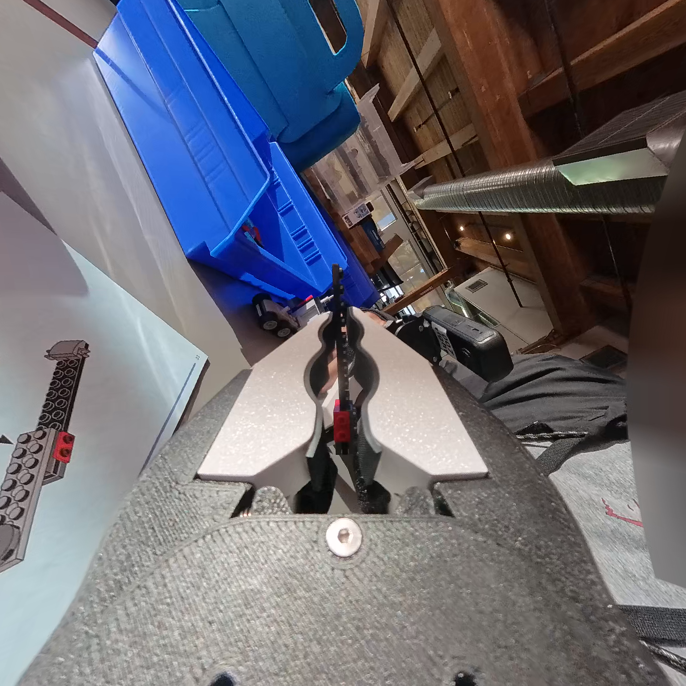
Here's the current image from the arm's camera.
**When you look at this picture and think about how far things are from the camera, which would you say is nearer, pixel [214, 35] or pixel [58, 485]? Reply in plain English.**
Pixel [58, 485] is the nearer one.

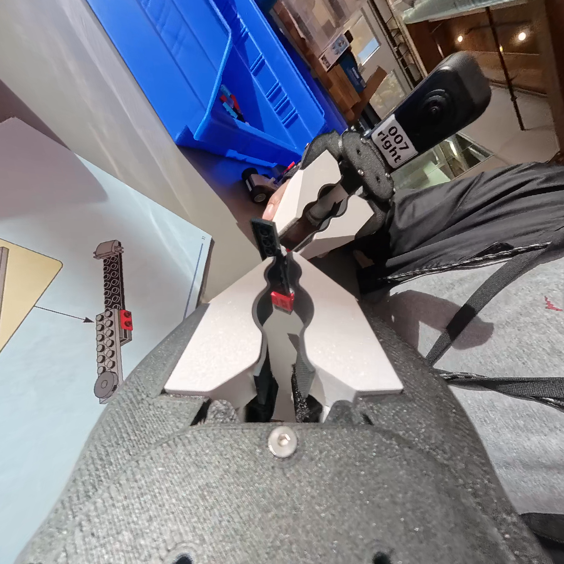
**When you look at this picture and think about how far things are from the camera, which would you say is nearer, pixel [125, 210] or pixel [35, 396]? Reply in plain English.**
Pixel [35, 396] is the nearer one.

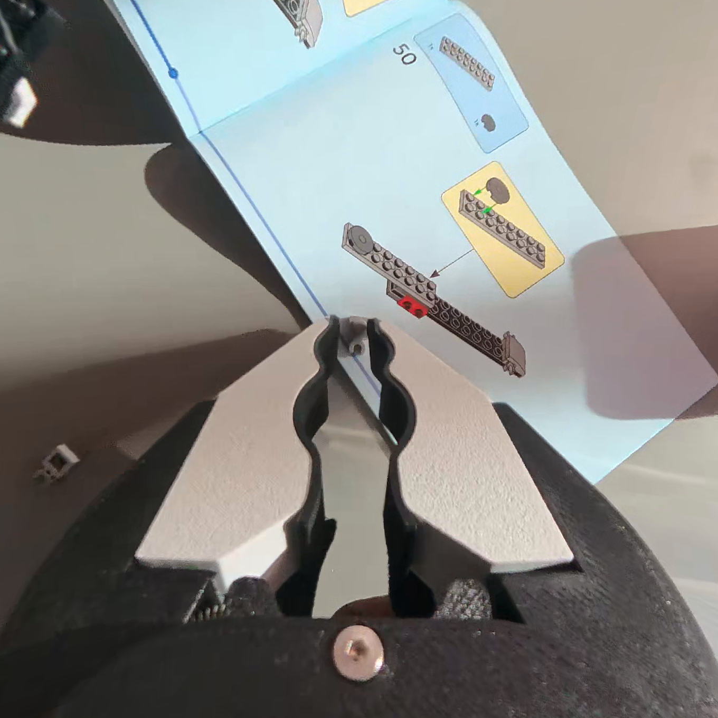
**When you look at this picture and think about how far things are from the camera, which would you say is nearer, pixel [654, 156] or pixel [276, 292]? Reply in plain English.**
Pixel [276, 292] is the nearer one.

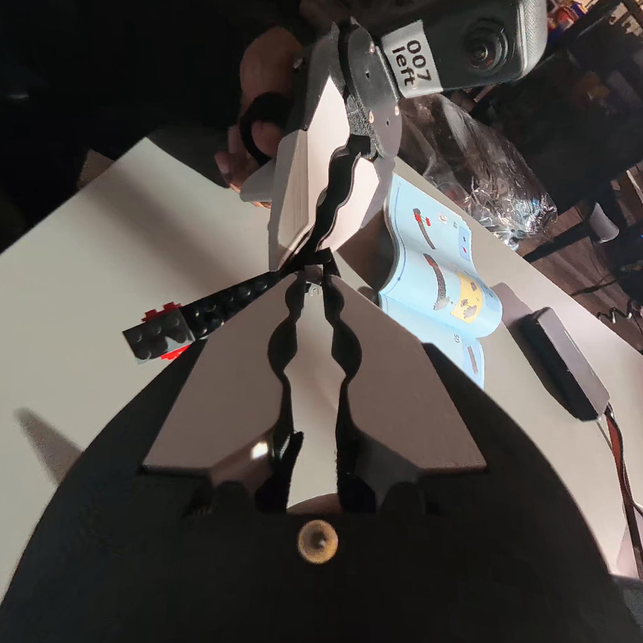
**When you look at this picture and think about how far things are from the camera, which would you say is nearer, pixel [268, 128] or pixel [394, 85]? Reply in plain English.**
Pixel [268, 128] is the nearer one.

